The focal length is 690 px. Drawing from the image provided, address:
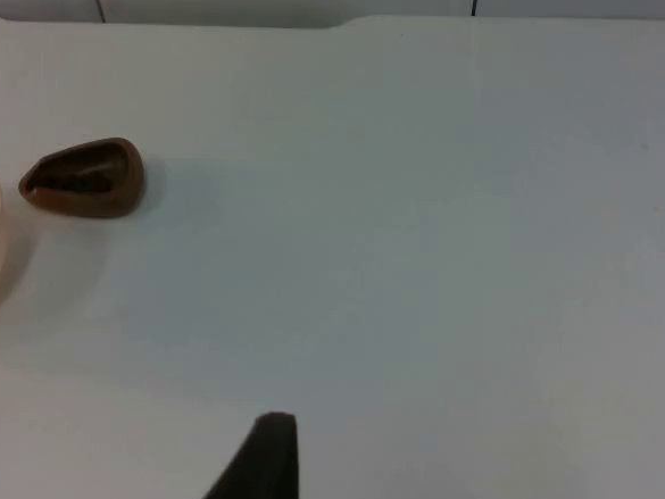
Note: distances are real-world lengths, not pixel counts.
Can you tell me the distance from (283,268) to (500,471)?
206 mm

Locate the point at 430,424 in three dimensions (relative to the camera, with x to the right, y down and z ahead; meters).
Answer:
(0.060, 0.107, 0.422)

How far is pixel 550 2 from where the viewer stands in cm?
72.5

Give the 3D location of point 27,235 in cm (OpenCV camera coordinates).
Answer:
(-23.5, -1.0, 53.7)

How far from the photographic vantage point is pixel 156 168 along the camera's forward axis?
58.7 cm

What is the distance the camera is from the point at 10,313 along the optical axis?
48.6 cm

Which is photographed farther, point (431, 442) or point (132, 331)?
point (132, 331)

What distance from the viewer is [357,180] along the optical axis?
1.879 feet

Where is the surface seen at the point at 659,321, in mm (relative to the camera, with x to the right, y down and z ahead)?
(220, 48, 471)

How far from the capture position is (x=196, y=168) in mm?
586

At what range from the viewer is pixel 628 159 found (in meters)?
0.582

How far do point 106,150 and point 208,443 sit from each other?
27.0 cm

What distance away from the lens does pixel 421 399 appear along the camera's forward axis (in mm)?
434

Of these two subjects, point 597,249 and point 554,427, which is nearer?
point 554,427

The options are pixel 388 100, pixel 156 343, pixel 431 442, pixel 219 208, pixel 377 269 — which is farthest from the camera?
pixel 388 100

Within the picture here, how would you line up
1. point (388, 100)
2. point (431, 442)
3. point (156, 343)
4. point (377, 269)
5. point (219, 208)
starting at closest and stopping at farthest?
1. point (431, 442)
2. point (156, 343)
3. point (377, 269)
4. point (219, 208)
5. point (388, 100)

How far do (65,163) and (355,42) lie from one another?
31.4 centimetres

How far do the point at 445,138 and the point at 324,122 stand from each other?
4.25 inches

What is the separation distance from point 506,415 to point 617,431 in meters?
0.065

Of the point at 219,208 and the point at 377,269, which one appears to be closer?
the point at 377,269

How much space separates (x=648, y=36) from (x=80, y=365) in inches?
24.18

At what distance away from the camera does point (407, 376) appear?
1.459 feet

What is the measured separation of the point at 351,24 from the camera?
0.734 m
